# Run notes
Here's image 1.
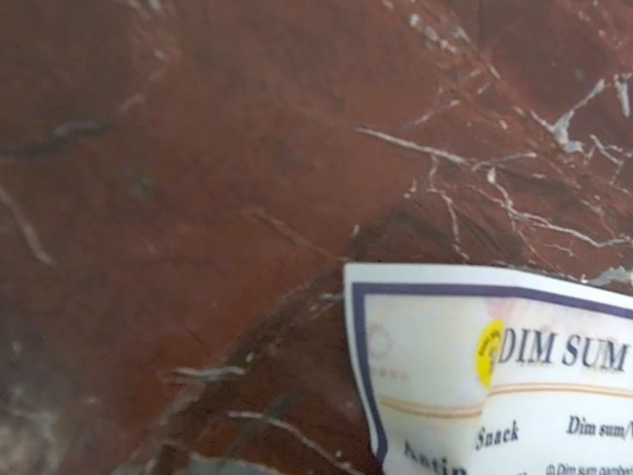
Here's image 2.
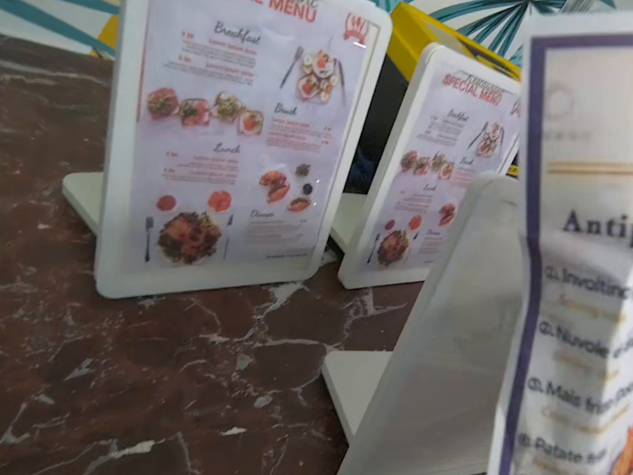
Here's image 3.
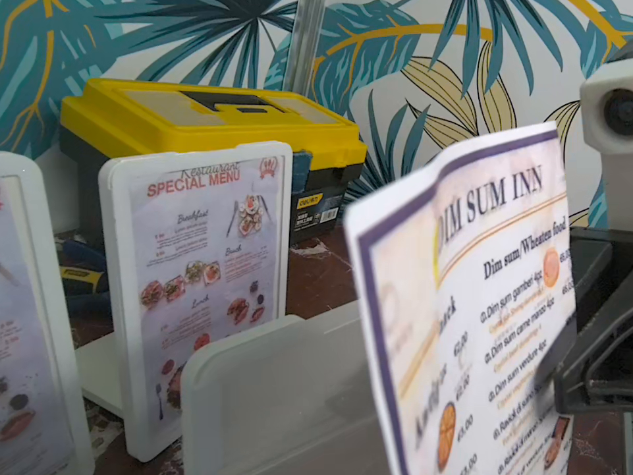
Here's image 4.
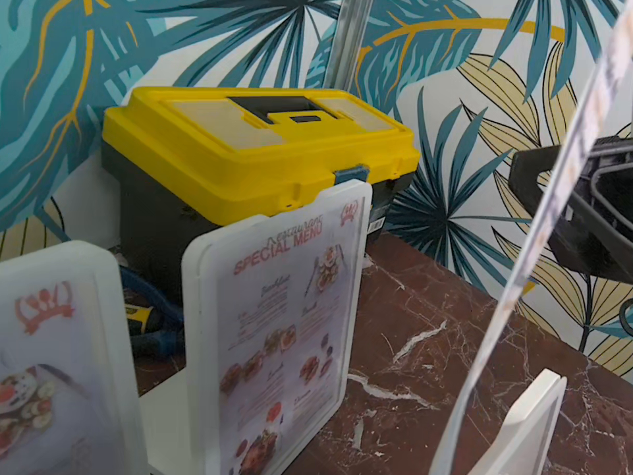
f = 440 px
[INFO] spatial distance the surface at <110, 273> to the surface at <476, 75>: 608 mm
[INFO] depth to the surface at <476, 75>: 664 mm
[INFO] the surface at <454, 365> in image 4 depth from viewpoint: 533 mm
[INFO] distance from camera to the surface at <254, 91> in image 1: 87 mm
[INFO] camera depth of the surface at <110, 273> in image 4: 231 mm
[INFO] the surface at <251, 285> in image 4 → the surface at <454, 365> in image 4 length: 356 mm
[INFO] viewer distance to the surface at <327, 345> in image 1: 93 mm
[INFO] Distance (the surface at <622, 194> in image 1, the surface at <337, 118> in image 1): 80 mm
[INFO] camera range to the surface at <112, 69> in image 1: 84 mm
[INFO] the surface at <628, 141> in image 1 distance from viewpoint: 104 mm
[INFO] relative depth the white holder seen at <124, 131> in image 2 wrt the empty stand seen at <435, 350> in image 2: 40 mm
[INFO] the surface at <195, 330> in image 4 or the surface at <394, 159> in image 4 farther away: the surface at <394, 159> in image 4
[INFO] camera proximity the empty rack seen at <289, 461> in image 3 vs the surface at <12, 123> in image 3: the empty rack seen at <289, 461> in image 3
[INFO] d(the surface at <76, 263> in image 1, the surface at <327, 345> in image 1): 45 mm
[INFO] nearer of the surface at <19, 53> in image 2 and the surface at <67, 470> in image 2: the surface at <67, 470> in image 2
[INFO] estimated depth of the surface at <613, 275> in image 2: 75 mm
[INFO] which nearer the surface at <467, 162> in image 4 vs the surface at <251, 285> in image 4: the surface at <251, 285> in image 4
